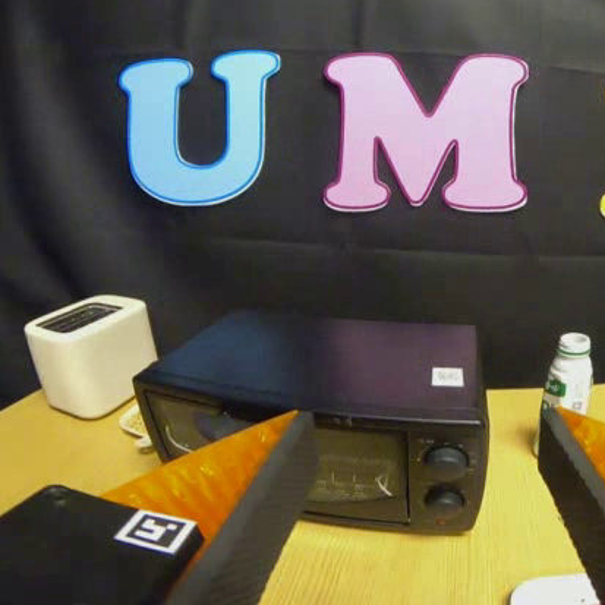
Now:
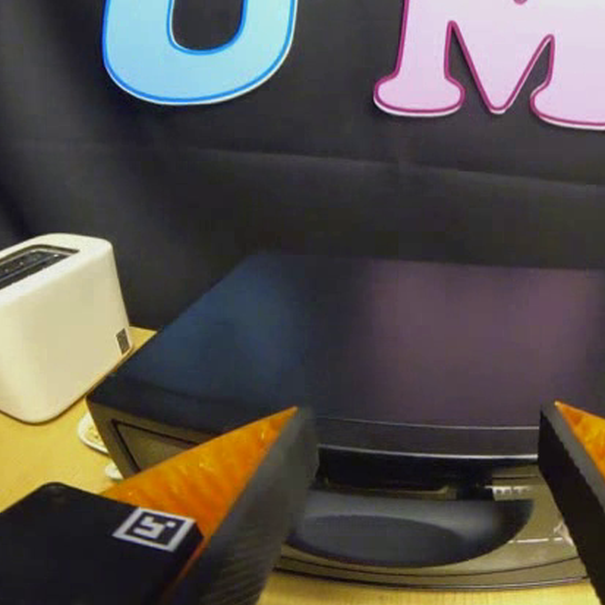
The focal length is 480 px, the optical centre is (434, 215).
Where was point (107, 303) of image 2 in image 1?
[143, 343]
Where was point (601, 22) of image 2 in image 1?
[497, 124]
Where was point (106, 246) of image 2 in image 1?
[141, 305]
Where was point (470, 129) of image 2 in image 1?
[398, 218]
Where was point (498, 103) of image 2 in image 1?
[416, 198]
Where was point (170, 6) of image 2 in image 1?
[175, 130]
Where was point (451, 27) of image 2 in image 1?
[377, 141]
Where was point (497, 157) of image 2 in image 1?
[421, 238]
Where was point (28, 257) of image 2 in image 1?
[87, 311]
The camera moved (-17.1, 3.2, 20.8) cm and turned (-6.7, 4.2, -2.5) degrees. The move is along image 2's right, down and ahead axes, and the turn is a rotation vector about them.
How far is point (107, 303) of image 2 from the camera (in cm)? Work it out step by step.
In image 1: (143, 343)
Lens distortion: too large to triangulate
Depth ≈ 42.3 cm
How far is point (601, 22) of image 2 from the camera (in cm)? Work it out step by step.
In image 1: (497, 124)
Lens distortion: too large to triangulate
Depth ≈ 60.8 cm
